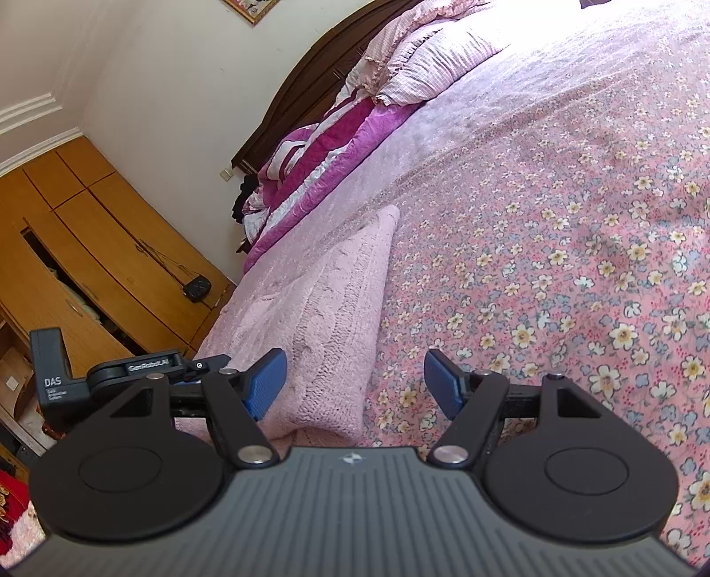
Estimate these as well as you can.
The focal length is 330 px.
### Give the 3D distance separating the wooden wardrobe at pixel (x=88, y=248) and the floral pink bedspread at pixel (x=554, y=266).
102.4 in

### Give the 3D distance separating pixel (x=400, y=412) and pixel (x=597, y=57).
19.2 in

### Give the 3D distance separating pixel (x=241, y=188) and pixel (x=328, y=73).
39.9 in

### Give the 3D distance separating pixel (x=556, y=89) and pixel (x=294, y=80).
75.5 in

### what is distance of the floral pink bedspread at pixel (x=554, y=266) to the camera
5.8 in

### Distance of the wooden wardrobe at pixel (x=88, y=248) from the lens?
70.6 in

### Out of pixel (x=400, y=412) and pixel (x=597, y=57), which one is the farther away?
Pixel (x=597, y=57)

